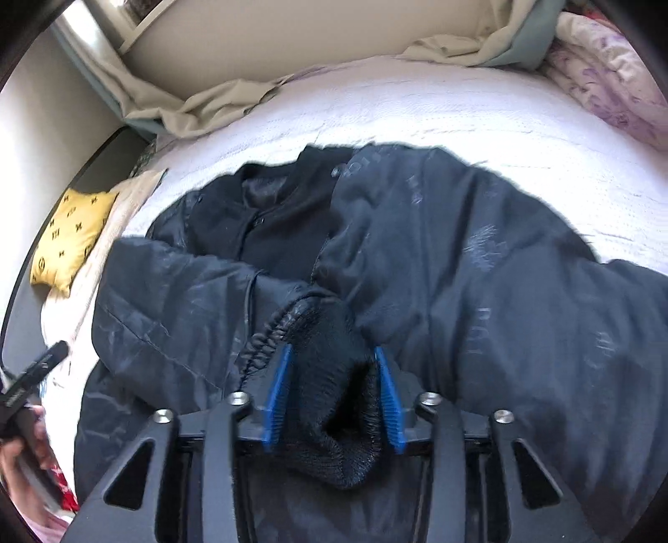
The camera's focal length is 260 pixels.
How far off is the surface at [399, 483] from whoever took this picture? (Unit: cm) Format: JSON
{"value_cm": 9.7}
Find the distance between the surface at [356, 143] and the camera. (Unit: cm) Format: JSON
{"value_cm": 28.9}
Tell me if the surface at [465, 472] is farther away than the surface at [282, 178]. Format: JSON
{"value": false}
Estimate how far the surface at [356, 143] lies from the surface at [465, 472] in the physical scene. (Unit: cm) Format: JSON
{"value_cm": 33.2}
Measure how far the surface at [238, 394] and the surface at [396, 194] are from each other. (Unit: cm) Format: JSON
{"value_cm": 16.5}
